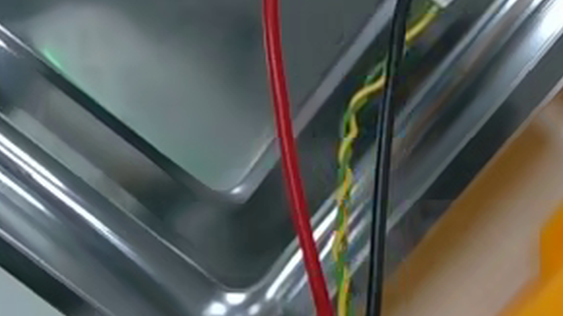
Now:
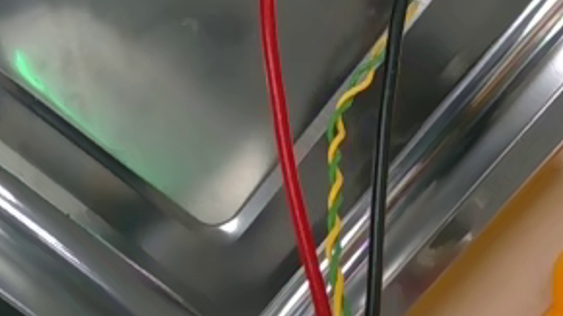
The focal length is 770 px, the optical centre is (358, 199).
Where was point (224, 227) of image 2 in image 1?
[230, 193]
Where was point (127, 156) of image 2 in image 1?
[141, 126]
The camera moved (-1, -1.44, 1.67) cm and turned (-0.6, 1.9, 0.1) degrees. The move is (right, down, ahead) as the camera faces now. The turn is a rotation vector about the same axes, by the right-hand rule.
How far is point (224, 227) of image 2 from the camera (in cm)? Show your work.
Same point in image 1: (230, 193)
Lens distortion: small
Corrected for the turn = (230, 193) rotated by (0.6, -1.9, -0.1) degrees = (204, 185)
Parallax in y = 185 - 227 = -42 px
Pixels from centre = 185 - 199 = -14 px
Depth = (focal length * move down - pixels from centre * move ahead) / parallax = (770 * (-1.44) - (-14) * 1.67) / (-42) = (-1108.8 - (-23.38)) / (-42) = -1085.42 / (-42) = 25.8 cm
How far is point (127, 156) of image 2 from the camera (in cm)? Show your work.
Same point in image 1: (141, 126)
Lens distortion: small
Corrected for the turn = (141, 126) rotated by (0.6, -1.9, -0.1) degrees = (113, 117)
Parallax in y = 117 - 156 = -39 px
Pixels from centre = 117 - 199 = -82 px
Depth = (focal length * move down - pixels from centre * move ahead) / parallax = (770 * (-1.44) - (-82) * 1.67) / (-39) = (-1108.8 - (-136.94)) / (-39) = -971.86 / (-39) = 24.9 cm
